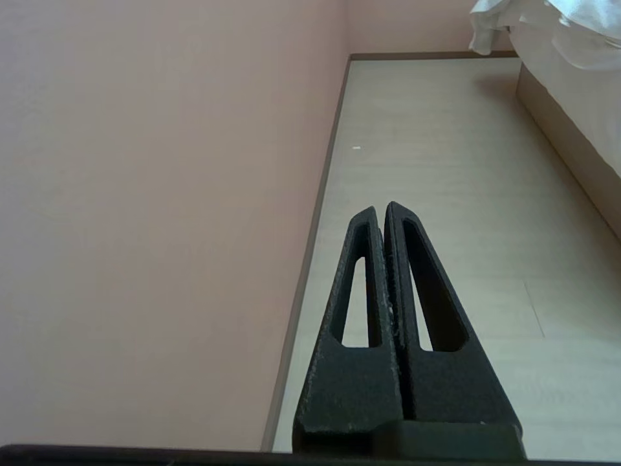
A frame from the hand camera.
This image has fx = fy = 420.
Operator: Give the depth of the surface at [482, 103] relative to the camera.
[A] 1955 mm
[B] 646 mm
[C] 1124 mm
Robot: A
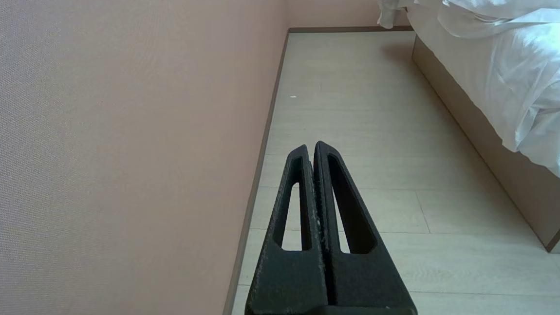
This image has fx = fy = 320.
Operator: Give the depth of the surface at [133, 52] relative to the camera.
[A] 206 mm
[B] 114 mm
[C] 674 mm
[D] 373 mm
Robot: D
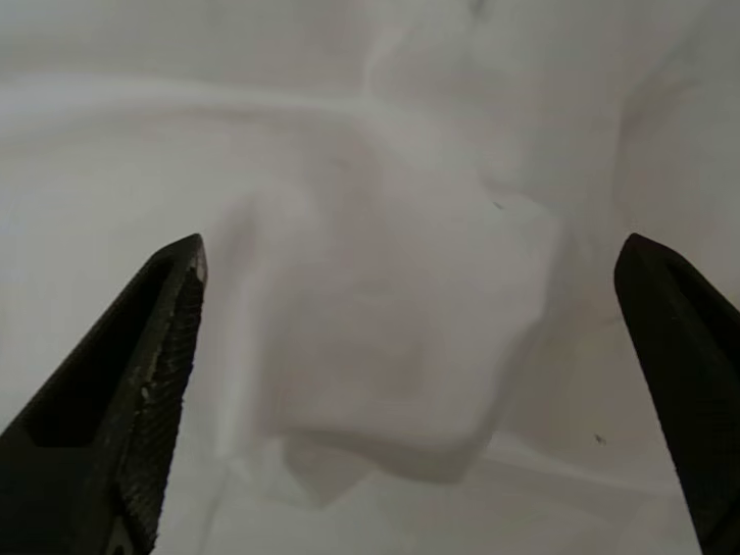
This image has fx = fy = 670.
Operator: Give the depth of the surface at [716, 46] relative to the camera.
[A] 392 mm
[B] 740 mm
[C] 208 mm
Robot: C
